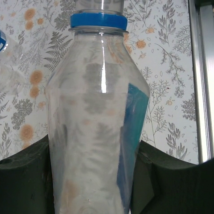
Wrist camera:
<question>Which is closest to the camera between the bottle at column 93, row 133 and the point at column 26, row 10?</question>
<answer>bottle at column 93, row 133</answer>
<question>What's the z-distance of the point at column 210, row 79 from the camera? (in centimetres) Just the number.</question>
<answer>34.7</answer>
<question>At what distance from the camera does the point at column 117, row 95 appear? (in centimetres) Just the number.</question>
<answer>7.9</answer>
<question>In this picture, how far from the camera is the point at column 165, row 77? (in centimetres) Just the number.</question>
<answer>36.8</answer>
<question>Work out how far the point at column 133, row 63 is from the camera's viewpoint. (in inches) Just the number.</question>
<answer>3.7</answer>
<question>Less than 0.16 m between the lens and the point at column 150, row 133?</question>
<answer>no</answer>
